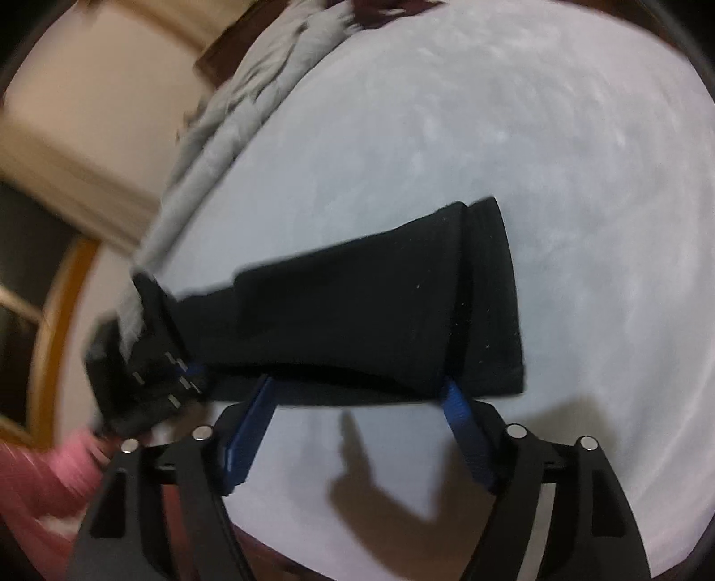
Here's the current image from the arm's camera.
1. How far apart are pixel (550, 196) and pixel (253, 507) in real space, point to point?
0.321 meters
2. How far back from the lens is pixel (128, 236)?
1.166 meters
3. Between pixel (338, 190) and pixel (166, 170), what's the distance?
1.993 meters
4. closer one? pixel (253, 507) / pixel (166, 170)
pixel (253, 507)
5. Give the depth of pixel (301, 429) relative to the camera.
0.177 meters
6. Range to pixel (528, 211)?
0.140 meters
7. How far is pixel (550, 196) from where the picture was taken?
0.132 meters
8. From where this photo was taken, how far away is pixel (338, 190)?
0.286 meters
